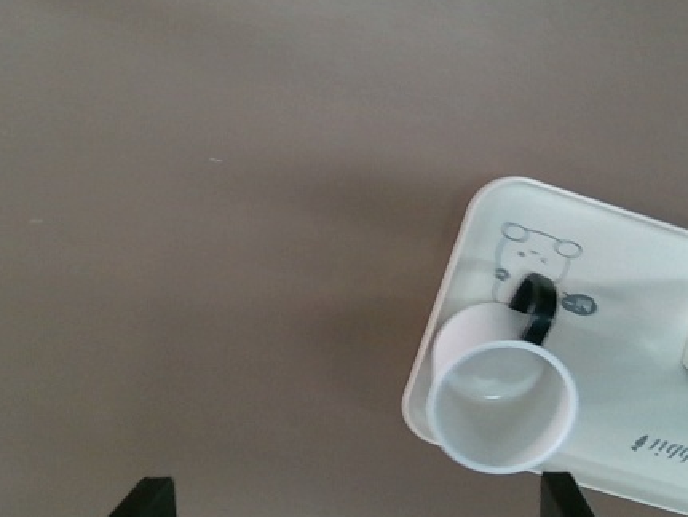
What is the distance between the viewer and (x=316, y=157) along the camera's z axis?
1.453ft

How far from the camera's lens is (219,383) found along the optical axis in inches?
19.68

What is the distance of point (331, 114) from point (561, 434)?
0.871 ft

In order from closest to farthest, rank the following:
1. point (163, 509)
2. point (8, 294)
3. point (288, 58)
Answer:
1. point (163, 509)
2. point (288, 58)
3. point (8, 294)

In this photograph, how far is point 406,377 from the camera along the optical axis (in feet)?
1.58

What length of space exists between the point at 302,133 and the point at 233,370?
0.19 m

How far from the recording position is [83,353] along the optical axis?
1.659 ft

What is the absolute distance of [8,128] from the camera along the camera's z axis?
0.46 m

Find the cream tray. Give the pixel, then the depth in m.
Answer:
(610, 382), 0.463 m

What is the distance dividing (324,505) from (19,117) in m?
0.38

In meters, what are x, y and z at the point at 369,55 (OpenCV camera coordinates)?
(0.018, -0.138, 0.420)

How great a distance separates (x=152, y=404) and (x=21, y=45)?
28.2cm

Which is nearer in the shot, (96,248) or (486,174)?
(486,174)

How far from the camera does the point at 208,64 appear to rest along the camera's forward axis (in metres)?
0.43

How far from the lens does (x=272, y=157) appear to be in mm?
447

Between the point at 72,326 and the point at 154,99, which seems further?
the point at 72,326

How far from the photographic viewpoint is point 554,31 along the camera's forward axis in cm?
40.1

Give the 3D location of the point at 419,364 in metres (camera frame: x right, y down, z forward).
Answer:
(0.058, 0.081, 0.473)
